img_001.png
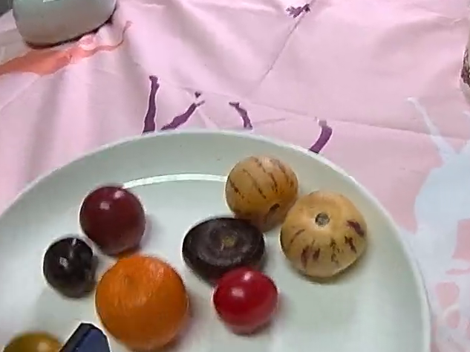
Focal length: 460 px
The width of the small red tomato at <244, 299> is 3 cm.
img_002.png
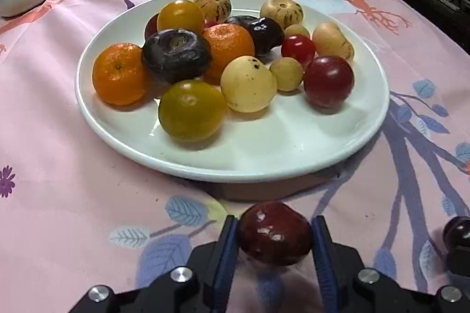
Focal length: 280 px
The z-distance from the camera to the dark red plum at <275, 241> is 11 cm.
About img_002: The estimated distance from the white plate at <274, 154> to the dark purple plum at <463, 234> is 13 cm.
